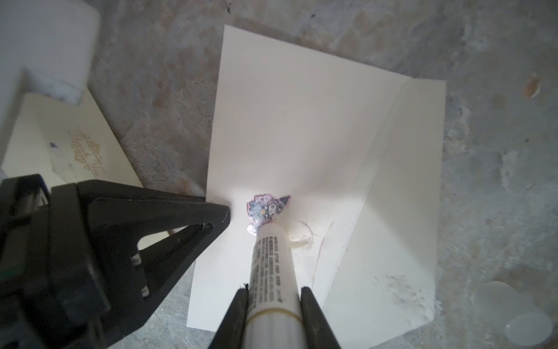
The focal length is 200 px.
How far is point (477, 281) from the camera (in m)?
0.140
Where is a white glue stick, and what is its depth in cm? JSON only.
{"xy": [274, 330], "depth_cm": 6.9}
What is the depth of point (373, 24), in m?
0.108
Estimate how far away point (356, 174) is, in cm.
13.1
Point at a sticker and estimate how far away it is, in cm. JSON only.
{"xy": [266, 206], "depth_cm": 14.6}
